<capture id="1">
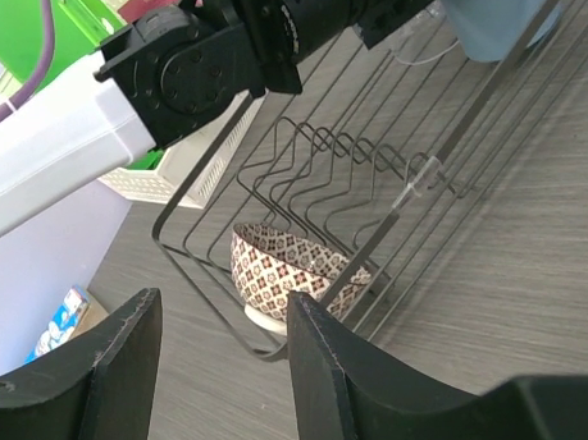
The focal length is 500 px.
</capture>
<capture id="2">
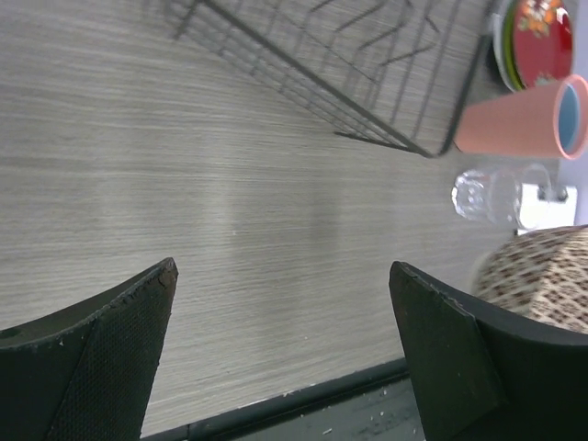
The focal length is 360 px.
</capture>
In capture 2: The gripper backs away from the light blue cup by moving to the left.
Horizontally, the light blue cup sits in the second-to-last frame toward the right.
